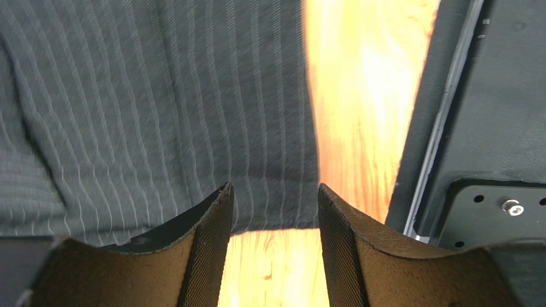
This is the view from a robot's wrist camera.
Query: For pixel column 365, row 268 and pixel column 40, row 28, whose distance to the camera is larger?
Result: Pixel column 40, row 28.
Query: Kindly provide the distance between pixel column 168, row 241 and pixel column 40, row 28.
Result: 16.3 cm.
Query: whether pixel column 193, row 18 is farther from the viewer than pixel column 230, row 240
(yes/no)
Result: No.
